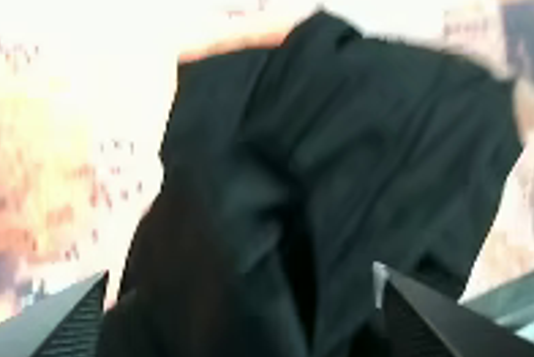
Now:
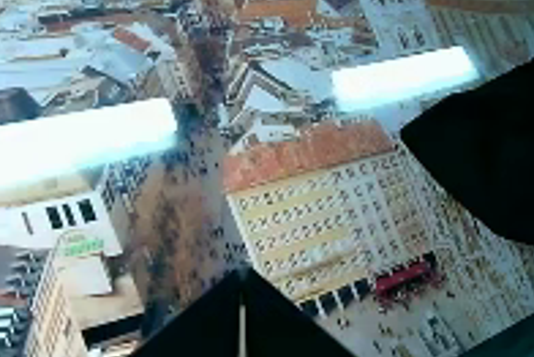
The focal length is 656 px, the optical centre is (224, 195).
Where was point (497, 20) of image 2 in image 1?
out of view
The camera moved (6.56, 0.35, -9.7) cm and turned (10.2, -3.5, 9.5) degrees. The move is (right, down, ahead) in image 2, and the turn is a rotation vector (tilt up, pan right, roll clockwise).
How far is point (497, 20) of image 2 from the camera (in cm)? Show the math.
Match in image 1: out of view, so can't triangulate
Estimated depth ~ 96.4 cm
